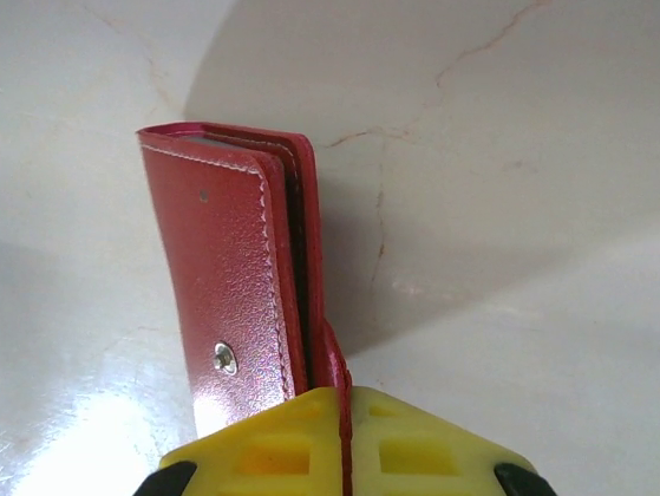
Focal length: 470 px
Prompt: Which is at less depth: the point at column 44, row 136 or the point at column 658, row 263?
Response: The point at column 658, row 263.

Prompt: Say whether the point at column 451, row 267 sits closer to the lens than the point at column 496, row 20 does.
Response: No.

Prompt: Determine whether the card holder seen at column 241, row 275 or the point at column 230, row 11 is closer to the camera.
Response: The card holder seen at column 241, row 275.

